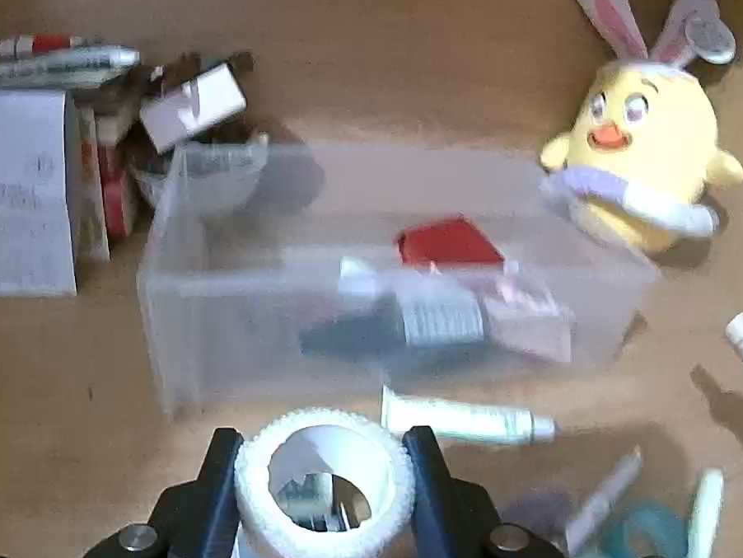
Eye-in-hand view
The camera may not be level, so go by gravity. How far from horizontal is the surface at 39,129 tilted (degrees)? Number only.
87
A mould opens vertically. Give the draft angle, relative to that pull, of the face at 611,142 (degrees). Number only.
23
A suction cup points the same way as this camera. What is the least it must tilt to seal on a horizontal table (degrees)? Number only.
58
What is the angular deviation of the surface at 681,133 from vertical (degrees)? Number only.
28
